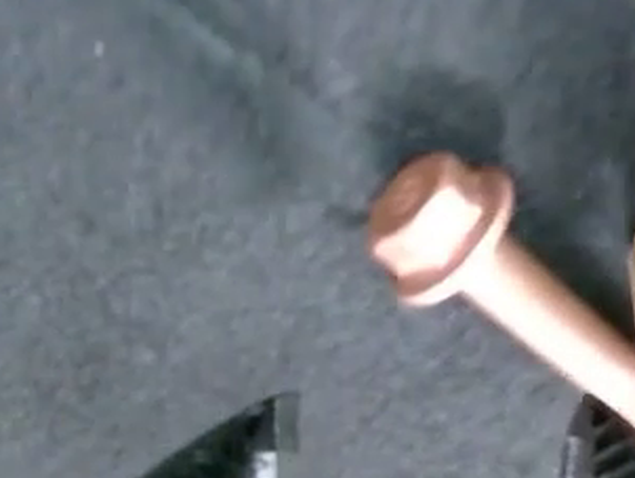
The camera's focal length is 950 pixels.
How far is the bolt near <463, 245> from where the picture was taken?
Approximately 11.8 centimeters
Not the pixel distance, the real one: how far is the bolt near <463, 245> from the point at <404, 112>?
Approximately 1.8 centimeters
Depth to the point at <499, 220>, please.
Approximately 11.6 centimeters
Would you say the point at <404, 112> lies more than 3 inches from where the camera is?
Yes
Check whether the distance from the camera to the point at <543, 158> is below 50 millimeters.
No
